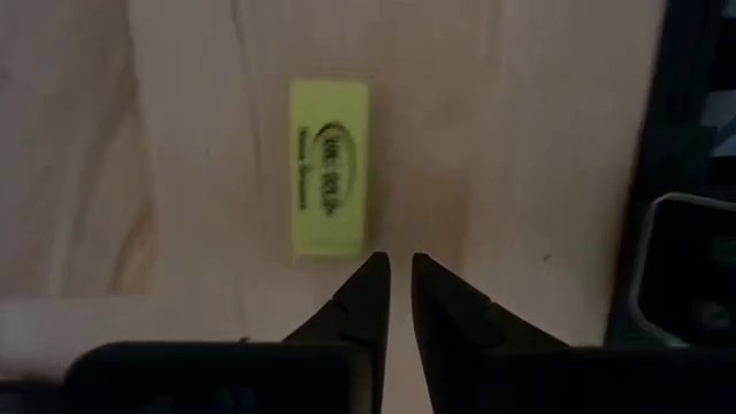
Lining the jaws up with the green eraser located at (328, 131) requires a translation of 2.2 cm to the left and 4.0 cm up.
Moving straight along its axis, the tool tip reaches the level of the green eraser after 0.9 cm.
